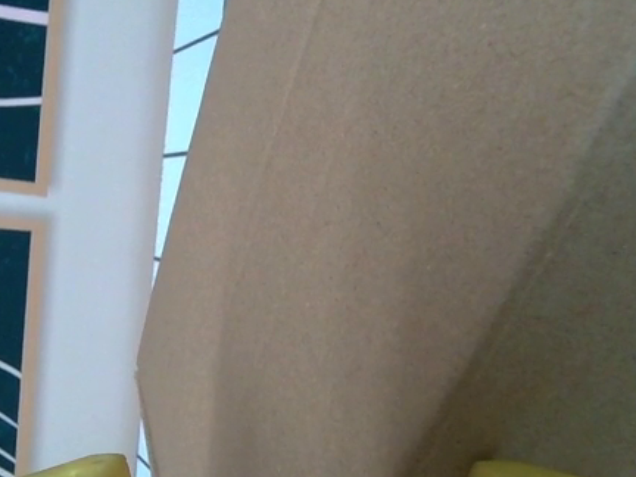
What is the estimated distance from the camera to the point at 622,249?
8.5 cm

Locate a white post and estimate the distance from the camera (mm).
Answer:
[108,181], 547 mm

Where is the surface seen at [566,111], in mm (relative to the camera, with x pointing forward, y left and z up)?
(80, -33, 17)

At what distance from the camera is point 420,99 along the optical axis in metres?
0.105

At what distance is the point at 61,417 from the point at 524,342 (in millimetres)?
542

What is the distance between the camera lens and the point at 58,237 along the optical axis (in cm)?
52.3

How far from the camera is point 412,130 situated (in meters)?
0.106

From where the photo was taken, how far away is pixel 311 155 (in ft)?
0.447

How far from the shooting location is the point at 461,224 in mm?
94

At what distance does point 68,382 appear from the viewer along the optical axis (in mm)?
533

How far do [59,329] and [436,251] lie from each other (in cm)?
50.8

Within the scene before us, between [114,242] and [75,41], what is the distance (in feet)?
0.604

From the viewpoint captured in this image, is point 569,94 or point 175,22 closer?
point 569,94

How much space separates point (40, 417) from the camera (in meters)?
0.520

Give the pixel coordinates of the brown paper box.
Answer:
[417,211]

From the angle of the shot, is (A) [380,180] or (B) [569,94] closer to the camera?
(B) [569,94]

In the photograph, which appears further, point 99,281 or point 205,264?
point 99,281

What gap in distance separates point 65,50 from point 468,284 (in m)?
0.526

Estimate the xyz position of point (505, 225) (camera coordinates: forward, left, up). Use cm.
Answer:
(8.7, -2.8, 0.2)
